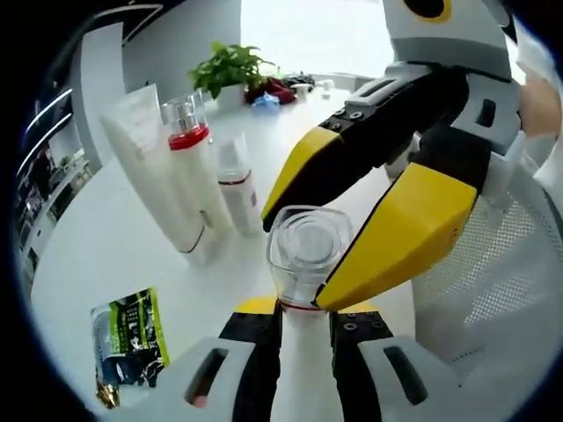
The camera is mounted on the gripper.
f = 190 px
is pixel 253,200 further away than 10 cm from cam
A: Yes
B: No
A
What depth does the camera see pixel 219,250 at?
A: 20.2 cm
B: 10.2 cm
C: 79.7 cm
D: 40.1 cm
A
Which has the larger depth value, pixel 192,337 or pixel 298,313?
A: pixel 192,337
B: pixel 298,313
A
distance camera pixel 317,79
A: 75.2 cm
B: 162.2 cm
B
